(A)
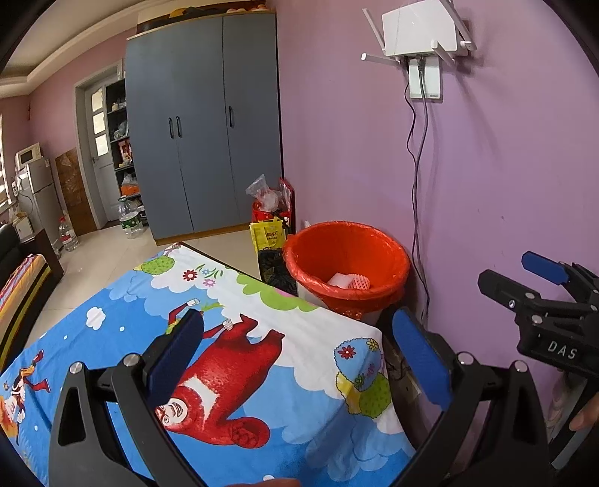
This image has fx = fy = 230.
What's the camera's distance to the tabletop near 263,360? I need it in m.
0.31

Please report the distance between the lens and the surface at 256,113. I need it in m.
1.51

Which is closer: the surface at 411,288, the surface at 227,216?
surface at 411,288

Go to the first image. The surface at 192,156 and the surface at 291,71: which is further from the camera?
surface at 192,156

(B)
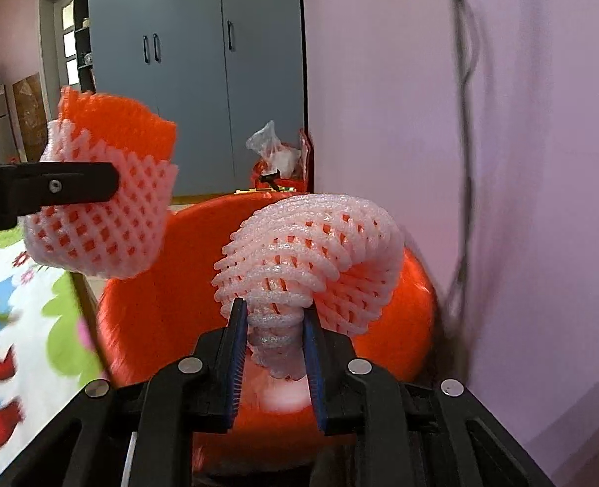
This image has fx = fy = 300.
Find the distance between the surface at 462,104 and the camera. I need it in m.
0.16

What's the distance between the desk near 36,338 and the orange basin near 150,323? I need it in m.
0.12

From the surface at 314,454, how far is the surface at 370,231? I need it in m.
0.13

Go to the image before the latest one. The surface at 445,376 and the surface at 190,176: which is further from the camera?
surface at 190,176

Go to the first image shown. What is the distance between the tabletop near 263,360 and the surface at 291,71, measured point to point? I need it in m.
1.44

